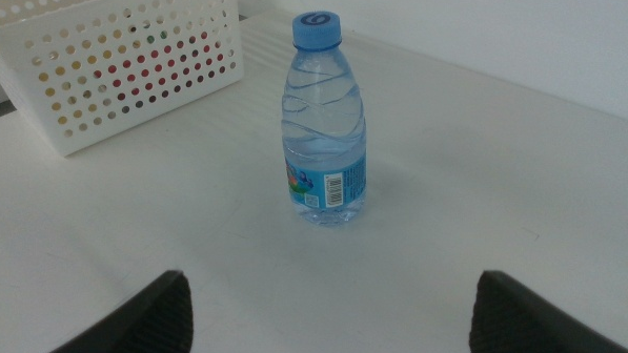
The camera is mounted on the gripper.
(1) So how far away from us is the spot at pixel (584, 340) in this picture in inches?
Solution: Approx. 3.3 in.
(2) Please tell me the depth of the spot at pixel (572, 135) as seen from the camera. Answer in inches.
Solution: Approx. 19.1 in.
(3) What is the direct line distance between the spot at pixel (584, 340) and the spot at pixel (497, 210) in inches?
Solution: Approx. 13.5 in.
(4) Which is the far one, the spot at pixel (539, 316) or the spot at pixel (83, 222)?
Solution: The spot at pixel (83, 222).
